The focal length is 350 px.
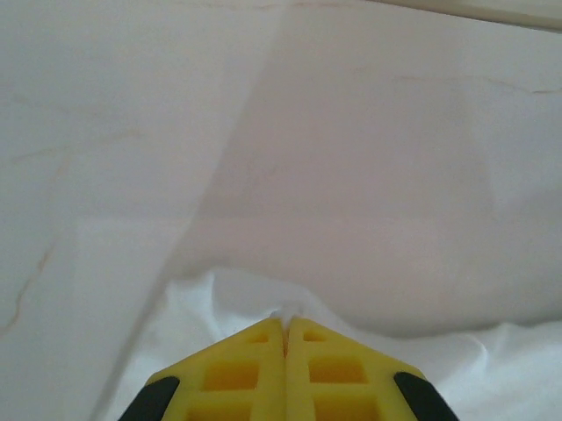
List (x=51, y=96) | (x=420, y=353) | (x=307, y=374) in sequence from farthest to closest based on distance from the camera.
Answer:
(x=420, y=353) → (x=51, y=96) → (x=307, y=374)

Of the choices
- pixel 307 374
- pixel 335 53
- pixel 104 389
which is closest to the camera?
pixel 307 374

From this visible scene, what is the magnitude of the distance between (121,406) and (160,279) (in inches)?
3.04

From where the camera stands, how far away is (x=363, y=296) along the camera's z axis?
0.25 metres

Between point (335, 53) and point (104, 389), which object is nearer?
point (104, 389)

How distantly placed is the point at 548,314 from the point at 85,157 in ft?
1.21

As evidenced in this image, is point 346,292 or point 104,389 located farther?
point 346,292

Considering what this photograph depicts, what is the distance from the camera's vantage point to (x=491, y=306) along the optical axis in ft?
0.88

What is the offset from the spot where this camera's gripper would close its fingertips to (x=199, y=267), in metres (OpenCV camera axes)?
(-0.055, 0.003, 0.134)

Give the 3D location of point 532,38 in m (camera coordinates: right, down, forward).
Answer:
(0.238, -0.163, 0.324)

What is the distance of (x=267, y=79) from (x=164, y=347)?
201 millimetres

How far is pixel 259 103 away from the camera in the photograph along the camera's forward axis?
25.6cm

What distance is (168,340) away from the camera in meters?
0.22

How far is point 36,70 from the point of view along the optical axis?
0.743 feet

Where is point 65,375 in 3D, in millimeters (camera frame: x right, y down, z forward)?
(-127, 98, 201)

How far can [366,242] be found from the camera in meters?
0.26

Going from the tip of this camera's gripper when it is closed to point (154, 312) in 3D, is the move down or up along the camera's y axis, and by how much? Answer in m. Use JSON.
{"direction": "down", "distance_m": 0.030}

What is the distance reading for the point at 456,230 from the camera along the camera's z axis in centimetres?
27.3

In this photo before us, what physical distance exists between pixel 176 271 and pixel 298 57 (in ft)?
0.60

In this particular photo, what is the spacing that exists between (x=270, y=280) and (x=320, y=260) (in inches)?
1.52

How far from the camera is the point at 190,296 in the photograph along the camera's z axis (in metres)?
0.22

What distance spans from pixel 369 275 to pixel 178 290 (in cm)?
13.3

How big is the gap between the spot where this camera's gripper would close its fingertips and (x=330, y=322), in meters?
0.16

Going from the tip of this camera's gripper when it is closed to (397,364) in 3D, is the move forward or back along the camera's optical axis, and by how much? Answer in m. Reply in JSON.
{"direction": "back", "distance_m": 0.026}

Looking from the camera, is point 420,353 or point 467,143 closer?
point 420,353

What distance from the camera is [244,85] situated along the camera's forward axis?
256 mm

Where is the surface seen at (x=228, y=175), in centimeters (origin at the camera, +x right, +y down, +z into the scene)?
(-3.7, -2.4, 24.2)
